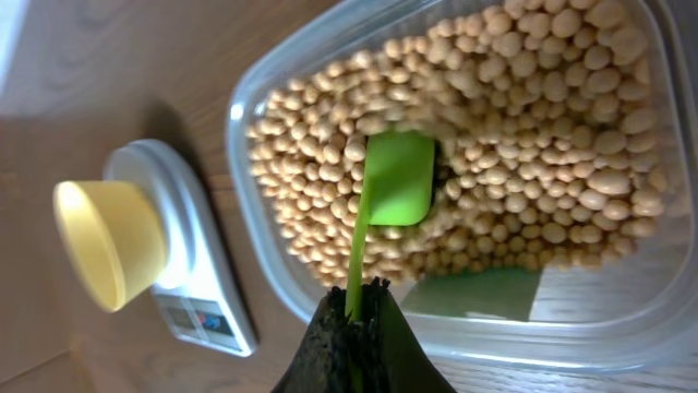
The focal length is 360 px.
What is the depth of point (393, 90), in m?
0.127
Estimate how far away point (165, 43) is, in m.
0.302
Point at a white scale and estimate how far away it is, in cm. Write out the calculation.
Pixel: (194, 290)
Edge pixels: (136, 141), (222, 351)
Apparent span = √((222 - 136)² + (351 - 141)²) = 227 px
Real span ≈ 21.8 cm
Depth = focal length · real span / apparent span = 360 · 21.8 / 227 = 34.6 cm
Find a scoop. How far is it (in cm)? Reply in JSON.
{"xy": [398, 165], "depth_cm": 12.8}
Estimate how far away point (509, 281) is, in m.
0.128
